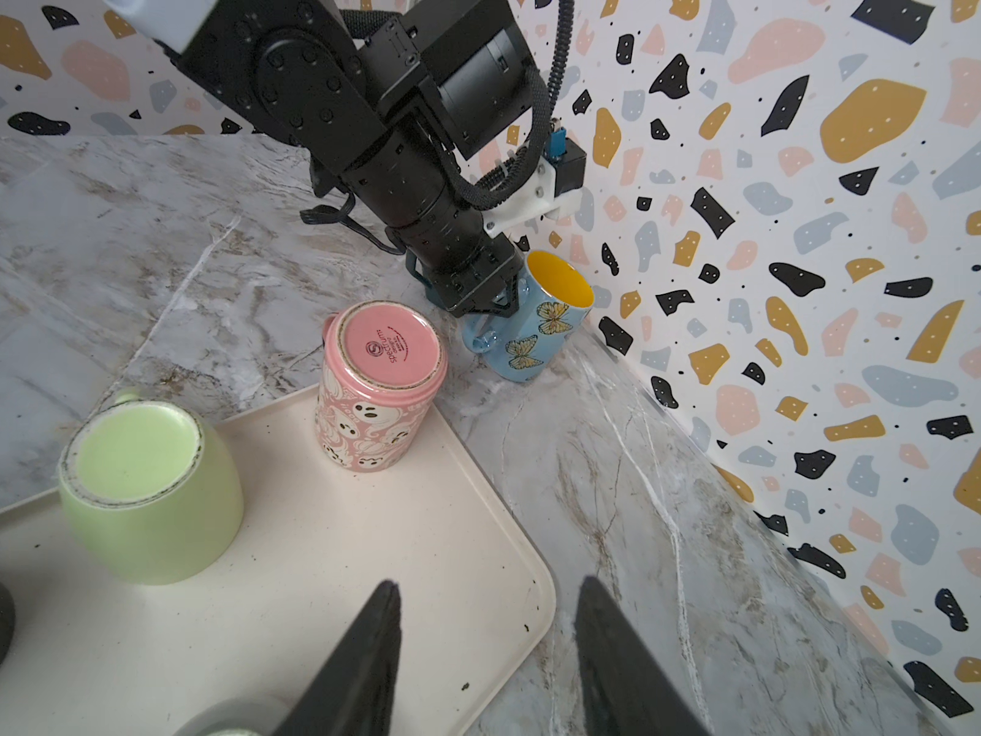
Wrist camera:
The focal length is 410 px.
Suppose someone exchanges the positions of the blue butterfly mug at (517,343) and the pale green mug at (149,486); where would the pale green mug at (149,486) sit relative to the blue butterfly mug at (517,343) in the photo, right or left?
right
To tow the cream plastic tray at (125,657) closer to the centre of the photo, which side of it should the rope be tied to, left or right?
right
From the camera's view, which way should the blue butterfly mug at (517,343) be slid if it is meant to get closer to the pale green mug at (149,486) sideways: right or left?
left
If the image is covered over from the top downward, is the pale green mug at (149,486) hidden before the blue butterfly mug at (517,343)?
no
Does the blue butterfly mug at (517,343) fail to be nearer the camera than the pale green mug at (149,486)?
yes
In normalised coordinates running from -1 at the left edge to +1 at the right edge, is the cream plastic tray at (125,657)'s horizontal coordinate positive or negative?
negative
